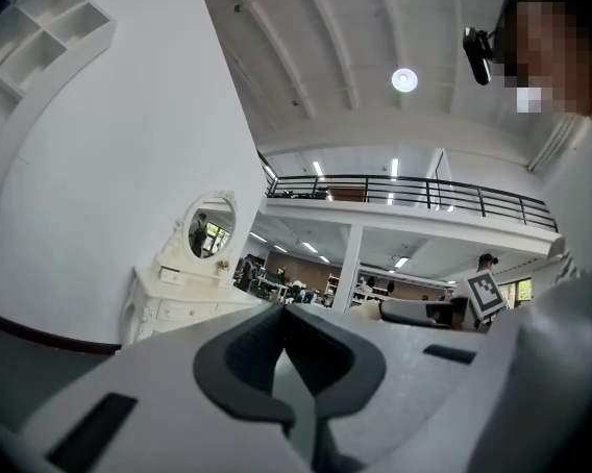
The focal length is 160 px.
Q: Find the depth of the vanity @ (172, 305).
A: 26.1 inches
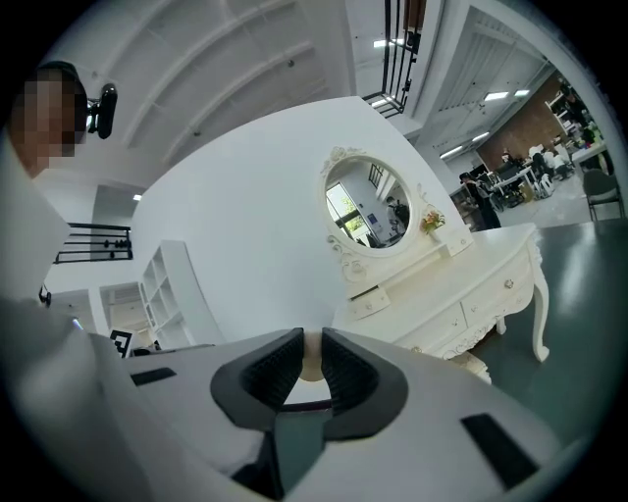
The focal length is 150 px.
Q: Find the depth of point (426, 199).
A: 27.1 inches
